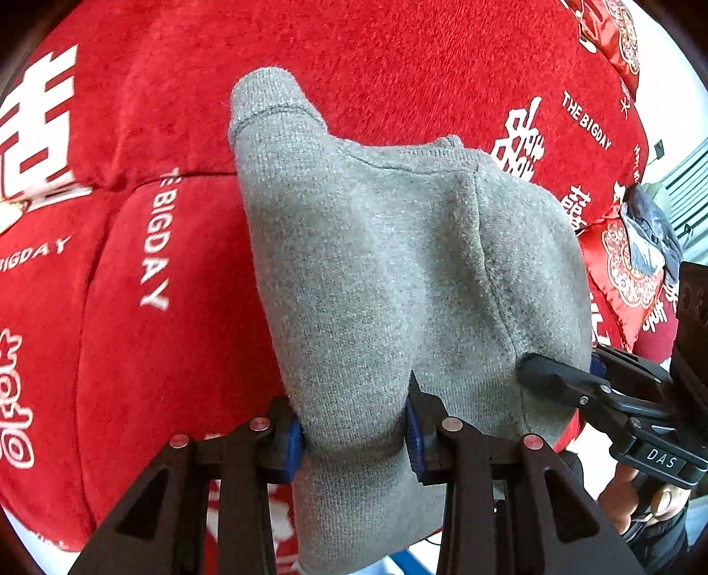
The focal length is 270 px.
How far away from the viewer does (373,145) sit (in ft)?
1.094

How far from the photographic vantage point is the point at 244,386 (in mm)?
220

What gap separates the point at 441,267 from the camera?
0.147 meters

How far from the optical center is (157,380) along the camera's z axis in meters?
0.195

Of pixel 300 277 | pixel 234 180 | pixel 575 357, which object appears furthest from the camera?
pixel 234 180

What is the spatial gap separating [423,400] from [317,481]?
0.051 m

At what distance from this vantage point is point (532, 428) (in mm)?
130

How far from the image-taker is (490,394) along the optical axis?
0.439 feet

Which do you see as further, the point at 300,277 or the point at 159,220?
the point at 159,220

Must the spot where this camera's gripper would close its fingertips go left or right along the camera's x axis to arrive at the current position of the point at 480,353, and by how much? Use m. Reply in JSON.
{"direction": "right", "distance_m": 0.068}

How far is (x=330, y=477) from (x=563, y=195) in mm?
779

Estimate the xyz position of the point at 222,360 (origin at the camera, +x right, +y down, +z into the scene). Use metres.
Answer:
(-0.122, 0.055, 0.225)

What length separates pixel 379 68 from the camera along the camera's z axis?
0.241 meters

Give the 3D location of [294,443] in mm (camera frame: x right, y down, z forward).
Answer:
(-19, 45, 76)

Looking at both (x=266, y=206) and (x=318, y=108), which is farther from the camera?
(x=318, y=108)

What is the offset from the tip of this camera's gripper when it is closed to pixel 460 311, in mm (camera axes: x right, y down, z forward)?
(58, -29, 13)

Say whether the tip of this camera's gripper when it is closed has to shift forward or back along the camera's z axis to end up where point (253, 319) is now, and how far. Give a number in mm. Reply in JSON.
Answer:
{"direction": "forward", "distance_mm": 122}

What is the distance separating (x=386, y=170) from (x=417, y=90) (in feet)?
0.768

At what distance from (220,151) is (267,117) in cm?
27.3

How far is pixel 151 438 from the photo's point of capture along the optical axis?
17.1cm

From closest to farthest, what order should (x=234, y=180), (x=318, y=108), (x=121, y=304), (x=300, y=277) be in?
1. (x=300, y=277)
2. (x=121, y=304)
3. (x=318, y=108)
4. (x=234, y=180)

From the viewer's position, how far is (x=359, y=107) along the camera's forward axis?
0.281 m

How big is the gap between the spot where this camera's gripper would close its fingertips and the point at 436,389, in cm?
4.3

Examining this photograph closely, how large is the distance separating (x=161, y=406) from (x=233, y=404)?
0.236 ft

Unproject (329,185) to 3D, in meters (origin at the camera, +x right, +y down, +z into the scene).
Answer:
(-0.009, -0.040, 0.088)

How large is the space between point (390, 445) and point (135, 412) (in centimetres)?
23.8
